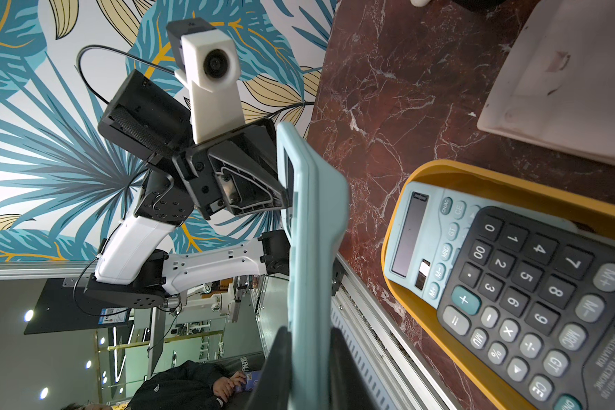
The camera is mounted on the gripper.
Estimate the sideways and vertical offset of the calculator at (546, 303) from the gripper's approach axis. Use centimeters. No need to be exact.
The alignment correction needed for the calculator at (546, 303) in the tool frame is 17 cm to the right and 5 cm down.
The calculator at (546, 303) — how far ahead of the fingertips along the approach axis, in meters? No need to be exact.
The forward distance from the fingertips along the approach axis to the calculator at (546, 303) is 0.06 m.
